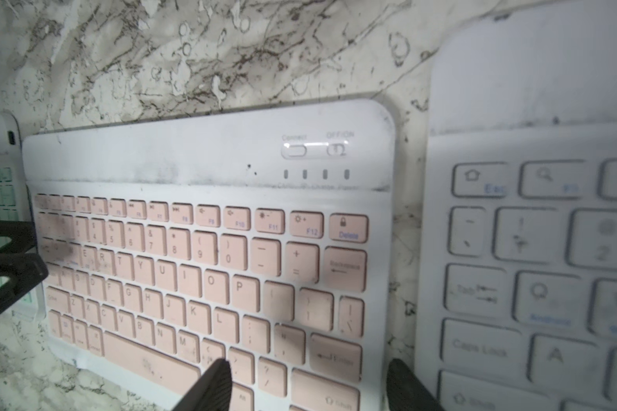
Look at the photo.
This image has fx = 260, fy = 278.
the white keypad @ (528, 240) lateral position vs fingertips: 6 cm right.
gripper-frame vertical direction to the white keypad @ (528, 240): Up.
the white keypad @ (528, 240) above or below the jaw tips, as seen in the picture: Above.
